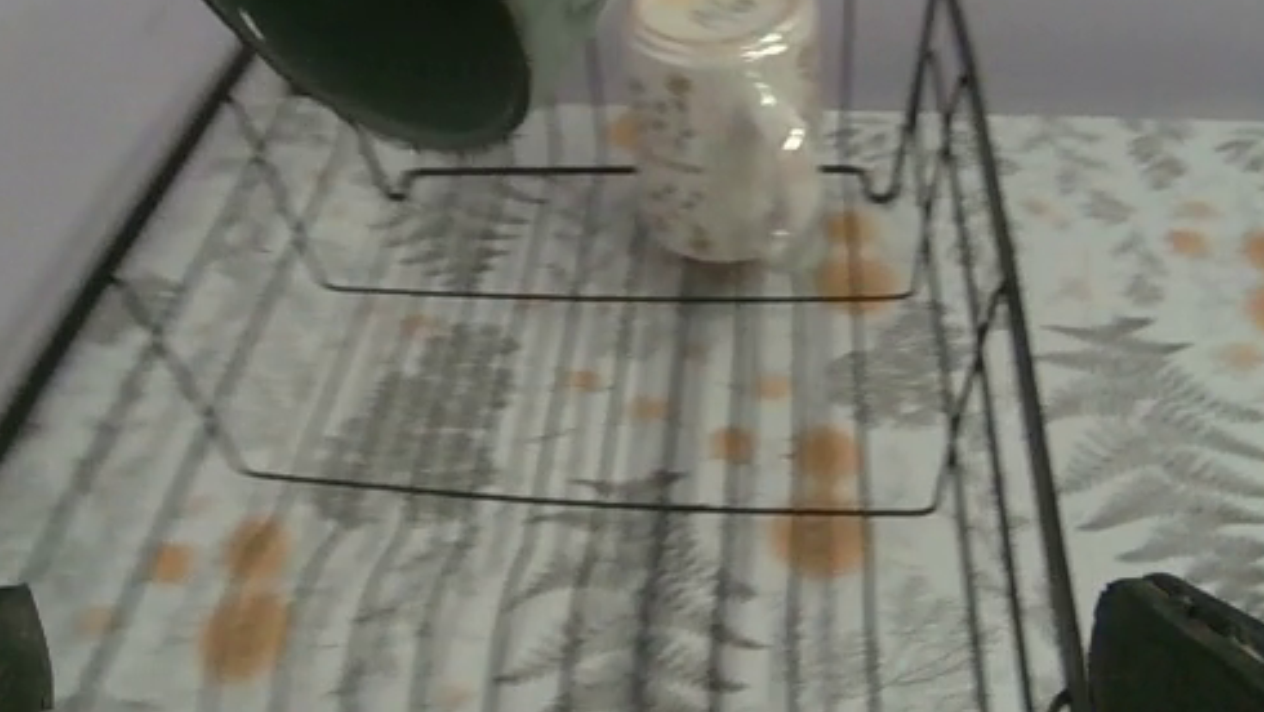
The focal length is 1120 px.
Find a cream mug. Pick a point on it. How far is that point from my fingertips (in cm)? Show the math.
Where the fingertips would meet: pixel (560, 648), depth ≈ 9.5 cm
Cream mug: pixel (720, 39), depth ≈ 47.5 cm
Forward = object depth − fingertip depth = 47.5 − 9.5 = 38.0 cm
Right of the fingertips ≈ 7.6 cm
Down from the fingertips ≈ -12.1 cm
Total distance = √(forward² + right² + down²) = √(38.0² + 7.6² + (-12.1)²) = 40.6 cm
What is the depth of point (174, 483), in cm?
52.0
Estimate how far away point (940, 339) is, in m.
0.523
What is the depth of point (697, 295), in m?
0.566
